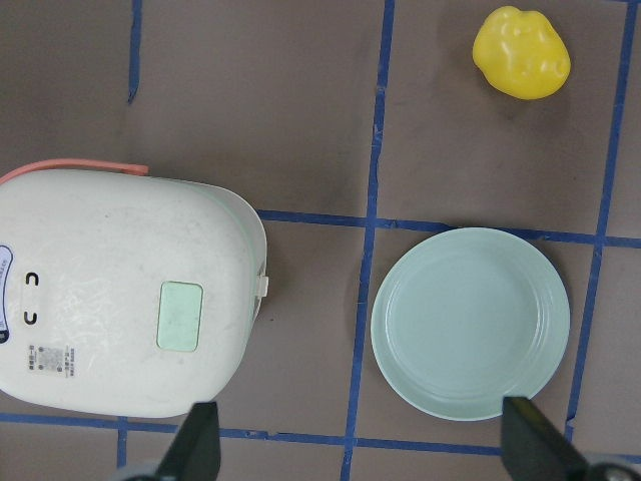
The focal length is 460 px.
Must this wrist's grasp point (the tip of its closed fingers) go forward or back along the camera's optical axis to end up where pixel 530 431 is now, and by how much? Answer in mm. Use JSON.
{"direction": "back", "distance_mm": 33}

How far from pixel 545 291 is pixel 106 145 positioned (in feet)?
1.537

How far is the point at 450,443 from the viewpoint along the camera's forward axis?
1.665 ft

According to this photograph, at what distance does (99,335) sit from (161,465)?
0.683 ft

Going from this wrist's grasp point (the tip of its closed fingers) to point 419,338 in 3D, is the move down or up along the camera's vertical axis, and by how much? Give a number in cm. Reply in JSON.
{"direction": "down", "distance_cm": 4.5}

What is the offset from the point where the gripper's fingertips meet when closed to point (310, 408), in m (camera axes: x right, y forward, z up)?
(-0.028, 0.341, -0.125)

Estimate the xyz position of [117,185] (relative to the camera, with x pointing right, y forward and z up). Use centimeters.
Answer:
(-13.3, 29.5, 3.3)

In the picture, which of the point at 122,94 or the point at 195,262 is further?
the point at 122,94

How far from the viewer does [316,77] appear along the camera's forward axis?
45.9cm

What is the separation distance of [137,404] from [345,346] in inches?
9.30

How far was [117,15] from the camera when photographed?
0.451m

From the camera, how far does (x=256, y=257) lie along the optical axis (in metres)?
0.361

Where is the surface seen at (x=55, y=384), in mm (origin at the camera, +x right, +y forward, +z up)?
(-176, 299, -95)

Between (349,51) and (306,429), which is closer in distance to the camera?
(349,51)

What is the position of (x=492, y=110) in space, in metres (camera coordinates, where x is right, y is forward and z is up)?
(0.166, 0.464, 0.127)

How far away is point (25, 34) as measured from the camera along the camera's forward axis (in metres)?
0.451

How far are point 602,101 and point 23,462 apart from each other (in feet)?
2.377

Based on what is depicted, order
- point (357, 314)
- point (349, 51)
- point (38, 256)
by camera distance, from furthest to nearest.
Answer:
1. point (357, 314)
2. point (349, 51)
3. point (38, 256)

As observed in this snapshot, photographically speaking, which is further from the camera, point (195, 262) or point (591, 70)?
point (591, 70)

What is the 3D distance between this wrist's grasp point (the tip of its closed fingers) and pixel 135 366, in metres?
0.194

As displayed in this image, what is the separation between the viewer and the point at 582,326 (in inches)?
19.39

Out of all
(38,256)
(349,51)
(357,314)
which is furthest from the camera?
(357,314)

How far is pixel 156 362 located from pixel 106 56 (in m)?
0.321

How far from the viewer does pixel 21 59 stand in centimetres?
45.4

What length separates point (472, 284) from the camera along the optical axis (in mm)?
478

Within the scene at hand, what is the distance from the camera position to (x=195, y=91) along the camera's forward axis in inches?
18.09

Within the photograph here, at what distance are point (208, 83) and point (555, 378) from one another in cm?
47.7
